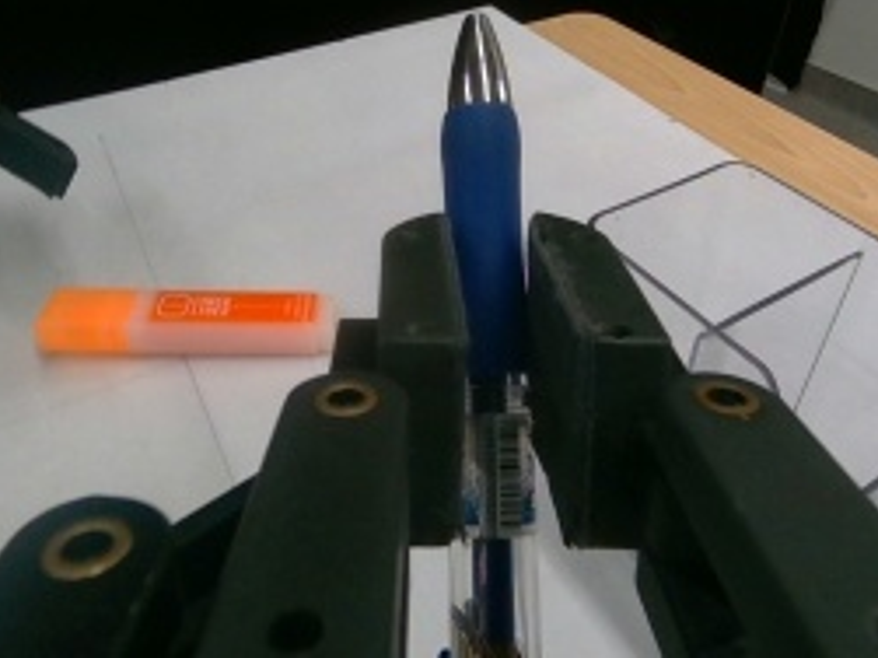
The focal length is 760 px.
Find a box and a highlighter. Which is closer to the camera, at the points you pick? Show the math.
Box: pixel (767, 327), depth: about 19.0 cm
Highlighter: pixel (183, 323), depth: about 29.3 cm
Compare the depths: 19.0 < 29.3
Closer to the camera: box
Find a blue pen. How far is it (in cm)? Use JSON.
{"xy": [484, 148], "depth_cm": 9.2}
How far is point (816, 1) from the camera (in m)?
1.681
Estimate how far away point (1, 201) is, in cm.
38.7
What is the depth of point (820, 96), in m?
1.757
